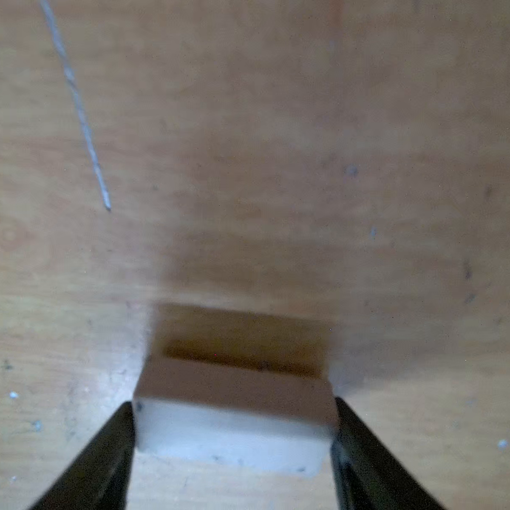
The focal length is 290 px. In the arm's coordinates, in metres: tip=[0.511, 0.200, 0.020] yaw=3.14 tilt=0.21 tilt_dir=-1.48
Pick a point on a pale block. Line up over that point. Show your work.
Pale block: pixel (232, 424)
Going straight down, the gripper lands at: (226, 415)
Error right in the picture ≈ 0.002 m
Error up in the picture ≈ 0.009 m (as if seen from straight overhead; perspective puts the point's pixel below the landing spot)
Picture right, in the arm's axes = (cos(yaw), sin(yaw)) = (cos(3.14), sin(3.14)) = (-1.000, 0.002)
Picture up, in the arm's axes = (-sin(yaw), cos(yaw)) = (-0.002, -1.000)
Move = error right · picture right + error up · picture up = 0.002 · (-1.000, 0.002) + 0.009 · (-0.002, -1.000) = (-0.002, -0.009) m
Target = tip + move = (0.511, 0.200) + (-0.002, -0.009) = (0.509, 0.191) m
Length of the move = √((-0.002)² + (-0.009)²) = 0.009 m
Lined up to begin with (within 0.02 m)? 0.009 < 0.02, so yes
